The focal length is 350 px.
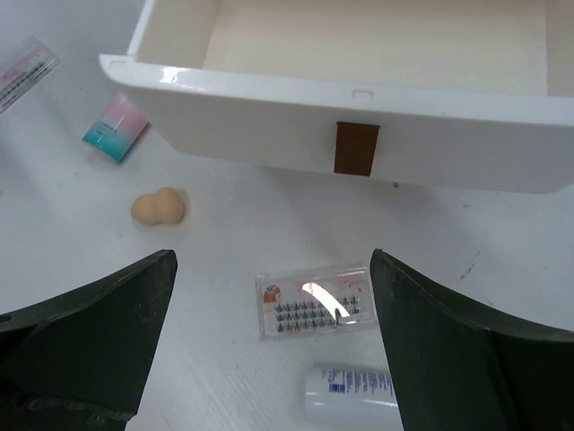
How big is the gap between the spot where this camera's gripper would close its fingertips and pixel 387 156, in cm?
9.0

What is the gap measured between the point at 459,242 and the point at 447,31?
0.659 feet

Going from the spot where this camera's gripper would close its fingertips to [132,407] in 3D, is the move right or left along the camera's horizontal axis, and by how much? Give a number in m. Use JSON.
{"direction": "left", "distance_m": 0.043}

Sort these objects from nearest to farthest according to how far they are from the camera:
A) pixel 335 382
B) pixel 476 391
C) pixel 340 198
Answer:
pixel 476 391, pixel 335 382, pixel 340 198

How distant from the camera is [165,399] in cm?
33.4

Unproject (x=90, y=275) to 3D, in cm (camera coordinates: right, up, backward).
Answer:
(-21.6, -5.9, -38.2)

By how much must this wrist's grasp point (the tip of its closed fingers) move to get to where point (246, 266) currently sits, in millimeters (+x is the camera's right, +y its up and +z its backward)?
(-36, -31, -217)

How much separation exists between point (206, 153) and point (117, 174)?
239 millimetres

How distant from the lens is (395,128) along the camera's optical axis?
0.16 meters

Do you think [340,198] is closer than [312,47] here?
No

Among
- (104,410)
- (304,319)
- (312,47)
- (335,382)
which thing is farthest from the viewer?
(304,319)

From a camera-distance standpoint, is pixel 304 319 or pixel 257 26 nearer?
pixel 257 26

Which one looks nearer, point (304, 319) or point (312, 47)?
point (312, 47)

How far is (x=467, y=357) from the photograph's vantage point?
2.82 inches

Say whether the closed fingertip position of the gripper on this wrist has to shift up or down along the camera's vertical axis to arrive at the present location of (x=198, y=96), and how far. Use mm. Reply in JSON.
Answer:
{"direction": "up", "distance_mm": 76}

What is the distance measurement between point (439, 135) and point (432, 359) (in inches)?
4.35

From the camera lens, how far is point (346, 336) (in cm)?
33.4

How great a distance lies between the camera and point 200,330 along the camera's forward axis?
0.35 meters

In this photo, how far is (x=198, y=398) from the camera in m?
0.33

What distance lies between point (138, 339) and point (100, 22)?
0.55 m

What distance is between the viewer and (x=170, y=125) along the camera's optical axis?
0.20 metres

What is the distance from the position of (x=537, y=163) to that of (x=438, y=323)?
0.450 feet

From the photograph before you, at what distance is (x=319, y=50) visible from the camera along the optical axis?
0.24 meters

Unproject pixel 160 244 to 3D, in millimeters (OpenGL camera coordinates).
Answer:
(-139, -26, -384)

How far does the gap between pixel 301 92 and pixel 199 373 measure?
28.8 centimetres

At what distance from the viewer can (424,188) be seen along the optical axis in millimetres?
373

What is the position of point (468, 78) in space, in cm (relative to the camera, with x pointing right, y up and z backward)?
(11.9, 9.3, -22.9)
